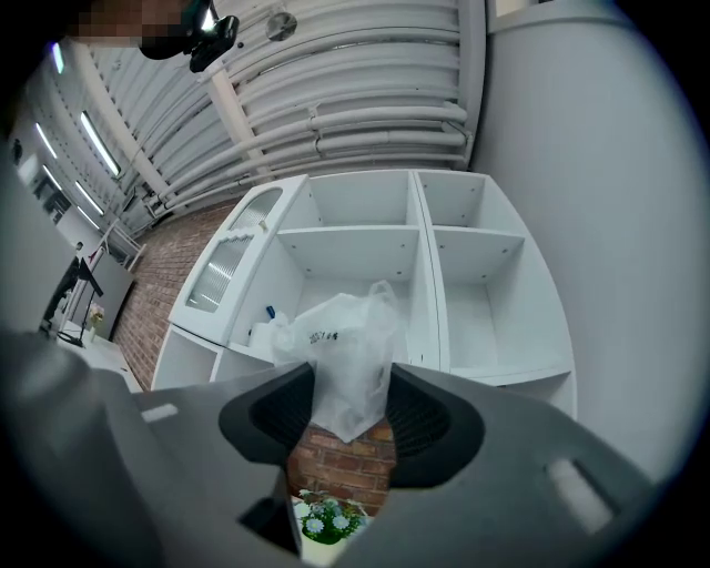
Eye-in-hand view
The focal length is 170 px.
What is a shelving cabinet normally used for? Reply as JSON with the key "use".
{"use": "storing and displaying items"}
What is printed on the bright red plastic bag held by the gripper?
The bag isn't red; it's whitish and translucent.
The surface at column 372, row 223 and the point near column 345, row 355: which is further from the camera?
The surface at column 372, row 223
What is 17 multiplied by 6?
It's 102.
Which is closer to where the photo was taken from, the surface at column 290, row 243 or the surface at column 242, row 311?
The surface at column 242, row 311
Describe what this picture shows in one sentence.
A fisheye view shows a gripper with dark fingers at a whitish plastic bag, in front of a mostly empty white shelving unit in a room with brick and a white ceiling with pipes.
